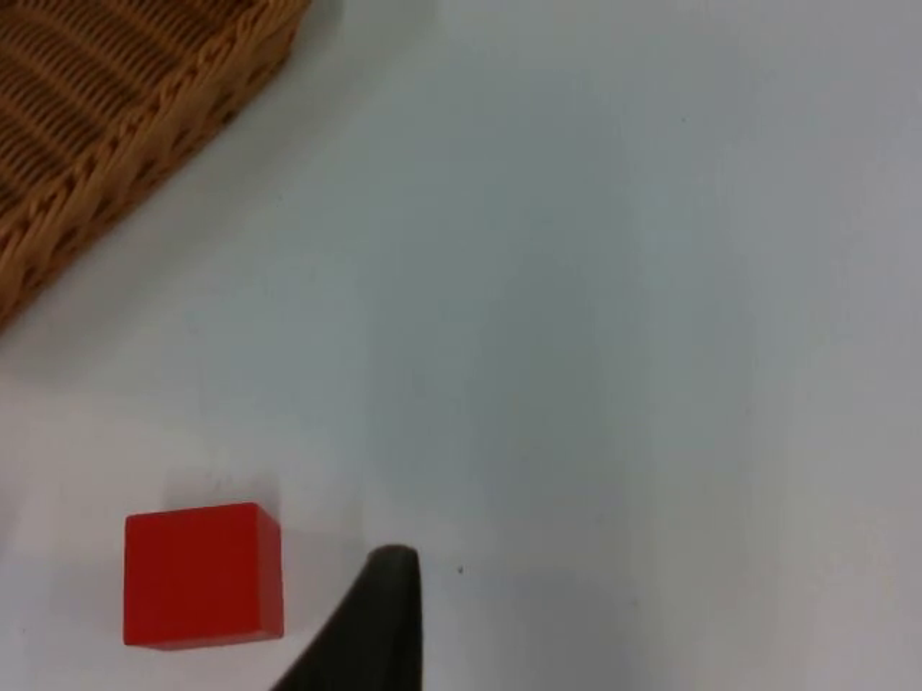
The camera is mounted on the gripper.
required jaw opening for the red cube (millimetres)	61
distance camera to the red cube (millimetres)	324
